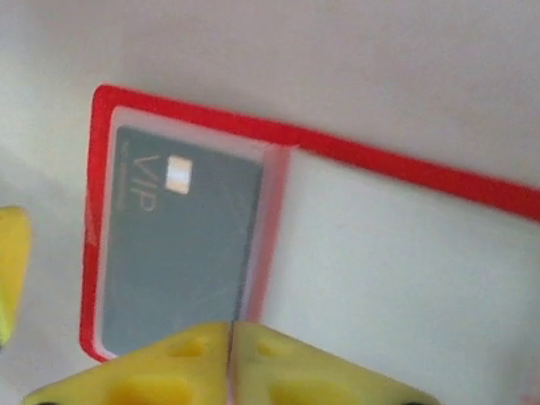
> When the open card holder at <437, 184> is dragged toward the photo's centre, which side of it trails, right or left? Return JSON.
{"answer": "right"}
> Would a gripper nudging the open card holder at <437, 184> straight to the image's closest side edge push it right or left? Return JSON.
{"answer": "right"}
